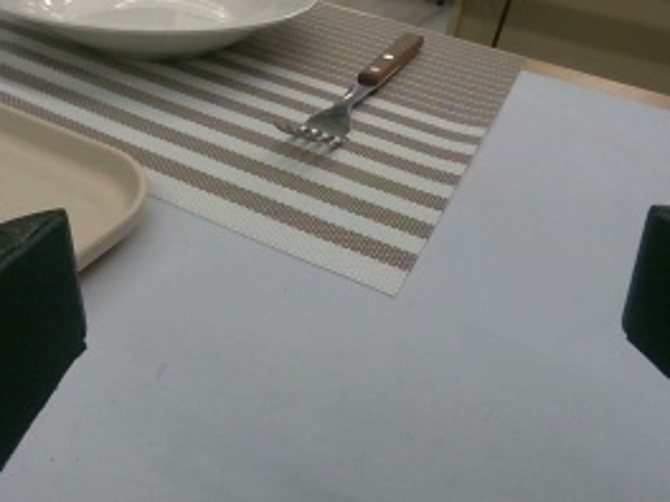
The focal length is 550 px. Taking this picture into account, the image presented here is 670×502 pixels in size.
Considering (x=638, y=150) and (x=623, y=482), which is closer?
(x=623, y=482)

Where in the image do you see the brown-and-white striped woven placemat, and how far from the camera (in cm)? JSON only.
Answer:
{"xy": [260, 150], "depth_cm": 25.6}

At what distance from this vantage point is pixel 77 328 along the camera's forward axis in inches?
3.17

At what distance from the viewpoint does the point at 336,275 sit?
7.75 inches

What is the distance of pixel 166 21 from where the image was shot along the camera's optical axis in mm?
353

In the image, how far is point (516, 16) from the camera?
4.710 feet

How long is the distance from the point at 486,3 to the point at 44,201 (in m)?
1.485

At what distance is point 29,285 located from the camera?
0.224 feet

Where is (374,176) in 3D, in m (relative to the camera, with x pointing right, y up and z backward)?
(0.018, 0.034, -0.252)

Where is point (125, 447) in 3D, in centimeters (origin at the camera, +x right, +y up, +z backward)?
(-5.2, -4.9, -13.6)

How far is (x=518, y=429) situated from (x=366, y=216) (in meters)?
0.102

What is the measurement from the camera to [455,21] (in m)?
1.504

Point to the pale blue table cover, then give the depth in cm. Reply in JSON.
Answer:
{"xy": [412, 417], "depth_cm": 15.5}

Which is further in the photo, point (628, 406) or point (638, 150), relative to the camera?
point (638, 150)

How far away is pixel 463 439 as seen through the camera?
152mm

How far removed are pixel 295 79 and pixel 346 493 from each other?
248 millimetres

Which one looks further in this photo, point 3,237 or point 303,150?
point 303,150

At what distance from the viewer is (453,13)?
150.3cm

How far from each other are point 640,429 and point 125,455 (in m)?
0.142
